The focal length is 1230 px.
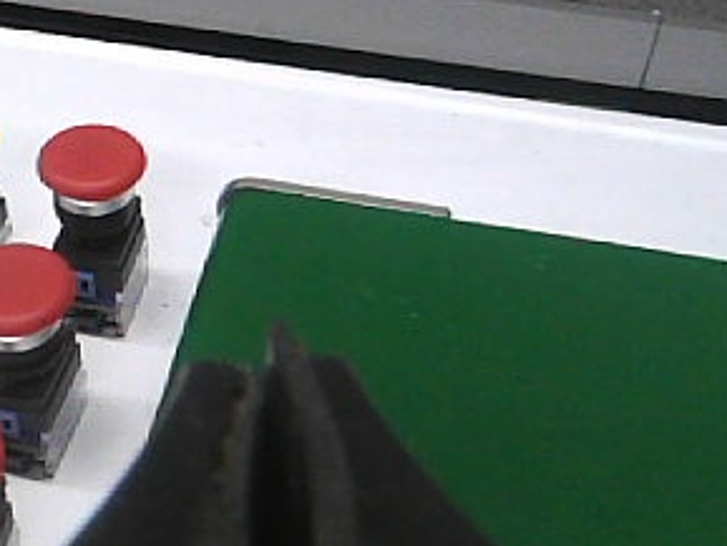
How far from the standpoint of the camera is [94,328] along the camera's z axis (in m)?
0.464

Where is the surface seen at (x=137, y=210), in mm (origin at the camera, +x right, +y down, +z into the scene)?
(-84, -23, 454)

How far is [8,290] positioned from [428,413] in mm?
133

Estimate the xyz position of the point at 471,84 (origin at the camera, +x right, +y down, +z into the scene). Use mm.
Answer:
(53, -92, 601)

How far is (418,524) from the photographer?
0.086m

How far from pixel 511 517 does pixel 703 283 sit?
0.116 m

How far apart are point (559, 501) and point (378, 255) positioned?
102 millimetres

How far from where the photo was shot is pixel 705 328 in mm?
400

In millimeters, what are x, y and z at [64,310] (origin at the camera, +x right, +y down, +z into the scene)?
(-93, 12, 378)

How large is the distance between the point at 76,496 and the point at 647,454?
185 mm

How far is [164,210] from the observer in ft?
1.692

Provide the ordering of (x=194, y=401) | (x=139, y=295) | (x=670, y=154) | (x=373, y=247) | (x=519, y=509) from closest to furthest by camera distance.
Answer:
1. (x=194, y=401)
2. (x=519, y=509)
3. (x=373, y=247)
4. (x=139, y=295)
5. (x=670, y=154)

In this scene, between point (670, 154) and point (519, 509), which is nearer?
point (519, 509)

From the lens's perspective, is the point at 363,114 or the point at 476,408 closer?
the point at 476,408

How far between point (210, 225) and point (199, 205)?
1.3cm

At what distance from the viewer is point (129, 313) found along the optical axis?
46.6 cm

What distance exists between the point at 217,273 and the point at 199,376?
287mm

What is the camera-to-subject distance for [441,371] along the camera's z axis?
37.8 centimetres

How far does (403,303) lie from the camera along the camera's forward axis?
0.396 meters

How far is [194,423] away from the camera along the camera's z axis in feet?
0.339

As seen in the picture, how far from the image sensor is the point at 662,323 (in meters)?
0.400

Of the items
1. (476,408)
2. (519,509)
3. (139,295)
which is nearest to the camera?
(519,509)

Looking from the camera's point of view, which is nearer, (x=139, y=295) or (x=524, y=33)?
(x=139, y=295)
